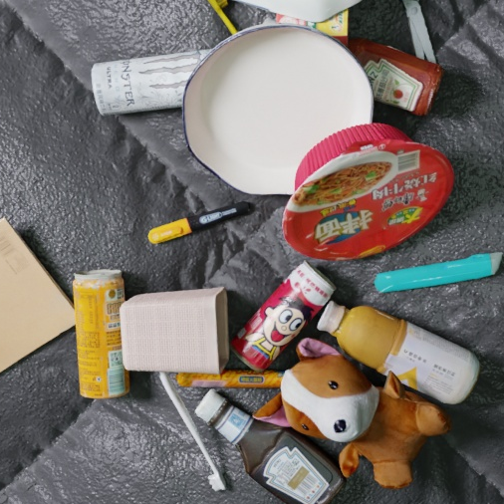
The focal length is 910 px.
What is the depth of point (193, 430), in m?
1.075
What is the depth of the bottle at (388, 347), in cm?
105.5
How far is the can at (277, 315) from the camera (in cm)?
105.9
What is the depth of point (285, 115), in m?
0.960
